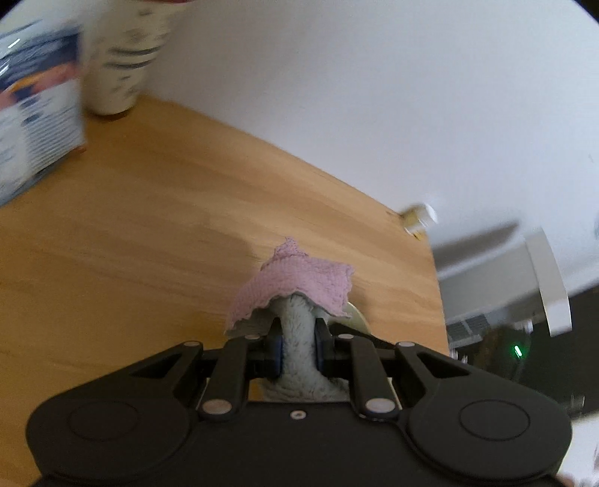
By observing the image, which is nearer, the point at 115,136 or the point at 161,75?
the point at 115,136

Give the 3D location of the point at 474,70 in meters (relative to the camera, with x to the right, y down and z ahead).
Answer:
(0.230, -0.243, 0.259)

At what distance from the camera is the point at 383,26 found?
228 millimetres

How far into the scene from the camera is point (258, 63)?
0.275 m

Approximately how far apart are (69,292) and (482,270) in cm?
81.0

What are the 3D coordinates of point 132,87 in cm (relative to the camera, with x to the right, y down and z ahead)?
(-17.7, -17.5, 21.8)

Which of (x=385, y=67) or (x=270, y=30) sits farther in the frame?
(x=385, y=67)

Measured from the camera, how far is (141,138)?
10.41 inches

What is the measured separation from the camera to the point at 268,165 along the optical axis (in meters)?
0.376

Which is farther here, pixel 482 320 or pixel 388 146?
pixel 482 320

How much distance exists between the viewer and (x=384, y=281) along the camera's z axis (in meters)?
0.451

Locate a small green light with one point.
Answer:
(519, 351)

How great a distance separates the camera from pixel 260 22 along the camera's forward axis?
225mm

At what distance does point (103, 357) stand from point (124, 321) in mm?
37

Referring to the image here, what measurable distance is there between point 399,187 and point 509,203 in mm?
312

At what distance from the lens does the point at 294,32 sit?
23.9 centimetres

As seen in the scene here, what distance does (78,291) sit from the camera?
179mm
